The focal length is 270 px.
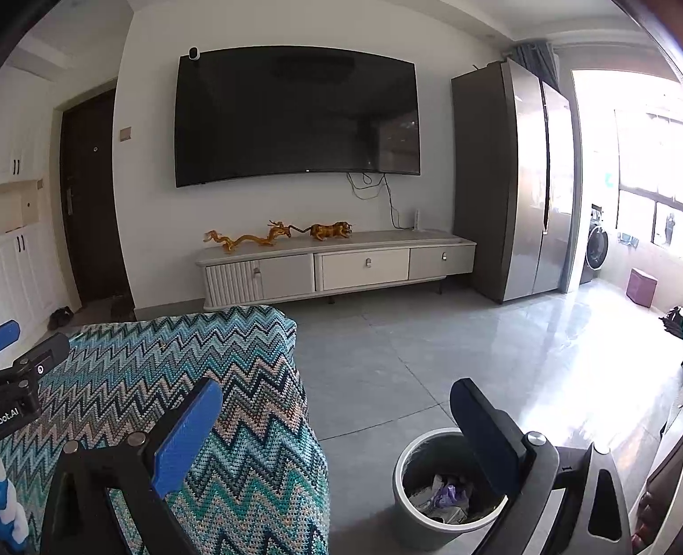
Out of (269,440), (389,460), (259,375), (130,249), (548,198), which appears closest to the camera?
(269,440)

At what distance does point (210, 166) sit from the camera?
134.3 centimetres

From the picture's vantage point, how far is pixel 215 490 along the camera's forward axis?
196 mm

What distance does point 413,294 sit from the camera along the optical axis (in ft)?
6.205

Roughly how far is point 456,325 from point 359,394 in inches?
31.00

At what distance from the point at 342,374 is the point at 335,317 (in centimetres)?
51.1

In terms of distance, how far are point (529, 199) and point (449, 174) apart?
676mm

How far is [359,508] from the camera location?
0.523 m

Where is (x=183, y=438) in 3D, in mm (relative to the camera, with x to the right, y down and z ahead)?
(-53, 53, 69)

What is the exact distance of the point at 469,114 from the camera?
1.627 m

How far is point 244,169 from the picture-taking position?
1424 millimetres

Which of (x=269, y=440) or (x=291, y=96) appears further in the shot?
(x=291, y=96)

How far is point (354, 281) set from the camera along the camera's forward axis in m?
1.619

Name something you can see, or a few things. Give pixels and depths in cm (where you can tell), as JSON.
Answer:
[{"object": "floor", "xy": [430, 362], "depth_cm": 114.4}, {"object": "trash bin", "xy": [412, 521]}]

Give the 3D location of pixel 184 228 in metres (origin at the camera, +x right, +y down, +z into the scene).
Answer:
(-0.939, -0.315, 1.443)

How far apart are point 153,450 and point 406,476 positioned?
578 millimetres

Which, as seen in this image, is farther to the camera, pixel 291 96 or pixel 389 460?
pixel 291 96

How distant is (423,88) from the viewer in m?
1.637
